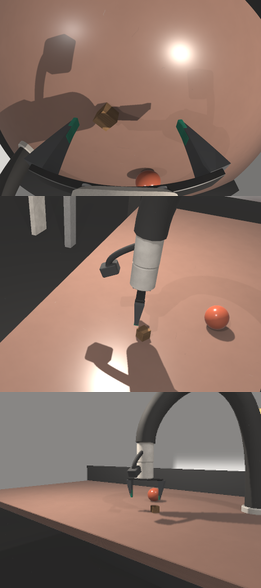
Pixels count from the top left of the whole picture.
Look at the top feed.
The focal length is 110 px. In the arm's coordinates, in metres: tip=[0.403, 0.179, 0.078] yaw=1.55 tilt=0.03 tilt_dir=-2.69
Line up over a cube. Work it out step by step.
Cube: at (106, 117)
Where the gripper would land: (128, 101)
Offset right in the picture ≈ -0.029 m
Offset up in the picture ≈ -0.012 m
Picture right, in the arm's axes = (cos(yaw), sin(yaw)) = (cos(1.55), sin(1.55)) = (0.021, 1.000)
Picture up, in the arm's axes = (-sin(yaw), cos(yaw)) = (-1.000, 0.021)
Move = offset right × picture right + offset up × picture up = -0.029 × (0.021, 1.000) + (-0.012) × (-1.000, 0.021) = (0.011, -0.029) m
New position = tip + move = (0.403, 0.179) + (0.011, -0.029) = (0.414, 0.150) m
Length of the move = √(0.011² + (-0.029)²) = 0.031 m
Lined up before moving (within 0.02 m)? 0.031 ≥ 0.02, so no
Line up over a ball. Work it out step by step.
Ball: at (148, 179)
Where the gripper would land: (128, 101)
Offset right in the picture ≈ 0.044 m
Offset up in the picture ≈ -0.169 m
Picture right, in the arm's axes = (cos(yaw), sin(yaw)) = (cos(1.55), sin(1.55)) = (0.021, 1.000)
Picture up, in the arm's axes = (-sin(yaw), cos(yaw)) = (-1.000, 0.021)
Move = offset right × picture right + offset up × picture up = 0.044 × (0.021, 1.000) + (-0.169) × (-1.000, 0.021) = (0.170, 0.040) m
New position = tip + move = (0.403, 0.179) + (0.170, 0.040) = (0.573, 0.219) m
Length of the move = √(0.170² + 0.040²) = 0.175 m
Lined up before moving (within 0.02 m)? 0.175 ≥ 0.02, so no
